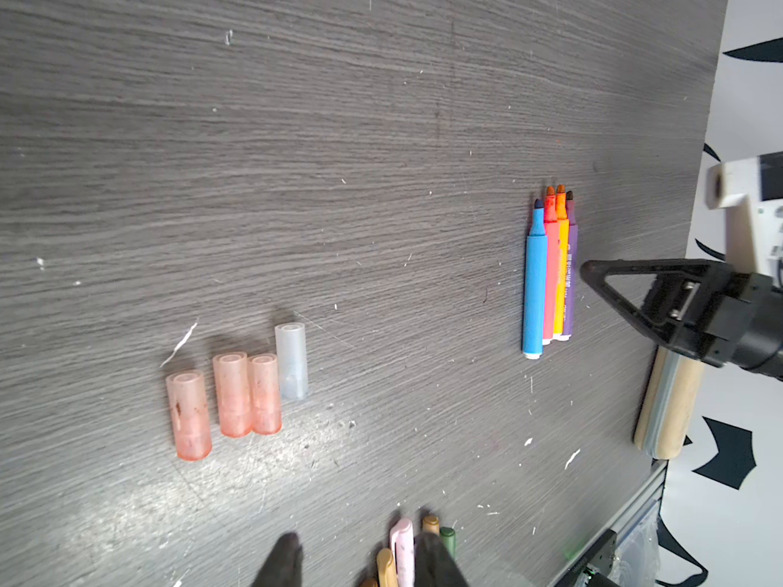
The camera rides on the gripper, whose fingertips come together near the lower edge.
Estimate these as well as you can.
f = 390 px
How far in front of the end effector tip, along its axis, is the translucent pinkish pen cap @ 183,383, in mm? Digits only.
82

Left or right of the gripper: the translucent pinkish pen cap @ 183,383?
left

